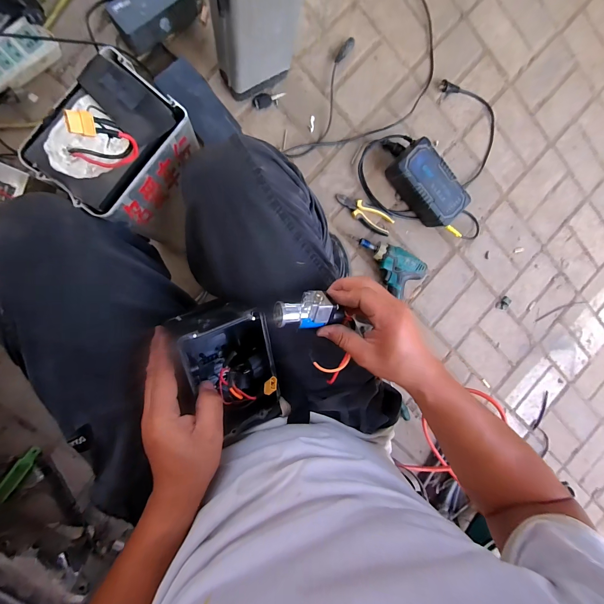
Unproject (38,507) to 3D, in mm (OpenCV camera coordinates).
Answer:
(-592, 462, 661)

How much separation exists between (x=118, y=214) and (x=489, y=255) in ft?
2.834

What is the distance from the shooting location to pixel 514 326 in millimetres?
843

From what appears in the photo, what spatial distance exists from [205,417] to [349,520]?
15.0cm

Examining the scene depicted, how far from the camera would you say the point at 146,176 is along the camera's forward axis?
0.952ft

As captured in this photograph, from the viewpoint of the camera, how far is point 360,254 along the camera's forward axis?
2.457ft

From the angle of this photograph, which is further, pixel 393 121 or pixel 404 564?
pixel 393 121

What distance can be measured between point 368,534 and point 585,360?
1.053 meters

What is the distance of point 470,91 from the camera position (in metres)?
0.737

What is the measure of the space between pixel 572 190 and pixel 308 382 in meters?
0.967

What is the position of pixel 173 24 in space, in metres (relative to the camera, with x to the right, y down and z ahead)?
(-0.254, -0.549, 0.581)

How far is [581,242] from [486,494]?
2.848 feet

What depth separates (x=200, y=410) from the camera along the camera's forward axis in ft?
0.911

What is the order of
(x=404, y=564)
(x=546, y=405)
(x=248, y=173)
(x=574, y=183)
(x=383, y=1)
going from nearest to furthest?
1. (x=404, y=564)
2. (x=248, y=173)
3. (x=383, y=1)
4. (x=574, y=183)
5. (x=546, y=405)

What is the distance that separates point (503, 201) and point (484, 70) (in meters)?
0.329

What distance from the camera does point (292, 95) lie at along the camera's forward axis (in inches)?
26.37

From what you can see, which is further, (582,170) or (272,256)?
(582,170)

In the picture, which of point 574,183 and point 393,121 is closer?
point 393,121

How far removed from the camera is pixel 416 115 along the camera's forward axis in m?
0.712

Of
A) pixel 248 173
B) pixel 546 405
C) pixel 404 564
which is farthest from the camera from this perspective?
pixel 546 405

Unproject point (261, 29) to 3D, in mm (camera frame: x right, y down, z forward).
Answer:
(-67, -449, 484)

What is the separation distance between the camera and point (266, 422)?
1.153 feet

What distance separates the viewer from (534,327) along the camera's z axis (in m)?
0.856
